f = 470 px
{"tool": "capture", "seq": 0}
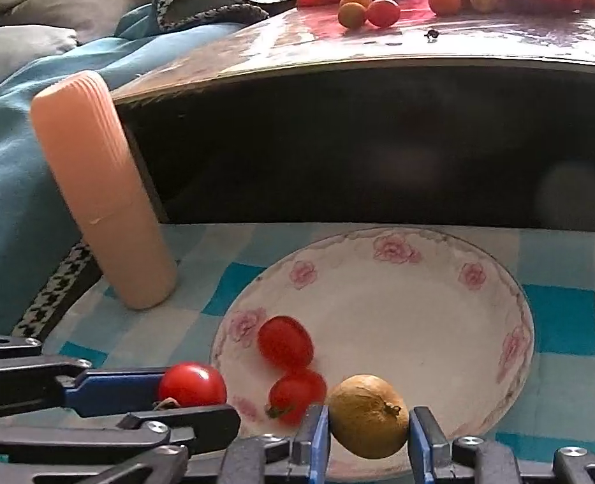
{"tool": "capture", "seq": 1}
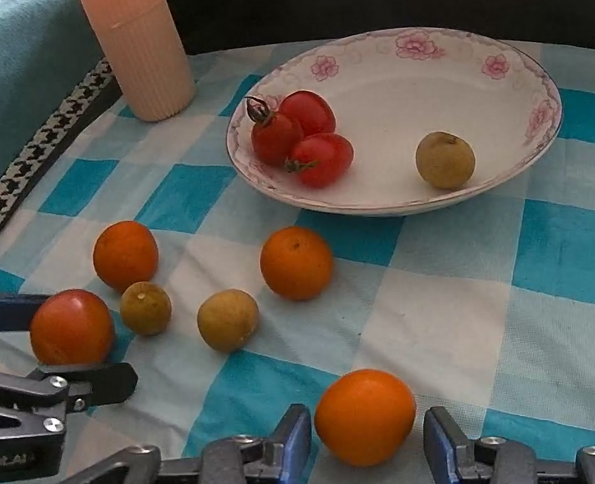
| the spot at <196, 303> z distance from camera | 8.8 inches |
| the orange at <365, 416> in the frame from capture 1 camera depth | 4.9 inches |
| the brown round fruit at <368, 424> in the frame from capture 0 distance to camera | 4.8 inches |
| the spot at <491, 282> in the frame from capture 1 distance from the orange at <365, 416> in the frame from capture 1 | 3.7 inches |
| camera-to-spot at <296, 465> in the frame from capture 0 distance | 3.7 inches |
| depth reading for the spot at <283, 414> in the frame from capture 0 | 9.0 inches |
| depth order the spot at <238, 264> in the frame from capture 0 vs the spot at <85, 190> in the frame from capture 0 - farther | the spot at <238, 264> in the frame from capture 0 |
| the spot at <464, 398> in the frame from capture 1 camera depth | 6.1 inches |
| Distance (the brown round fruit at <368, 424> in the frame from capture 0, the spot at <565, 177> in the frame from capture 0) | 9.4 inches |
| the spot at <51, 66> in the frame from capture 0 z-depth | 22.3 inches |
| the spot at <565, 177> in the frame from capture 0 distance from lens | 10.9 inches |
